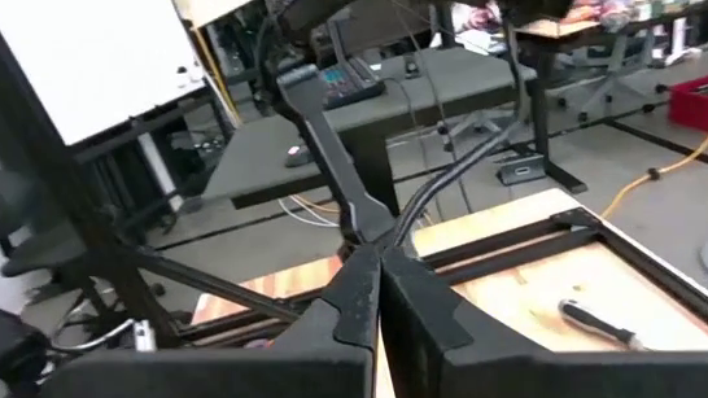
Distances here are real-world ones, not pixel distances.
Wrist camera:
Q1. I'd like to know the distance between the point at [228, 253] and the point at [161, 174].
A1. Roughly 0.97 metres.

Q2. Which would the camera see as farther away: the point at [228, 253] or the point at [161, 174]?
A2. The point at [161, 174] is further.

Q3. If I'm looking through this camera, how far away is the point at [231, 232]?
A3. About 2.80 metres from the camera.

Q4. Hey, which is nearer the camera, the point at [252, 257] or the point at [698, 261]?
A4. That's the point at [698, 261].

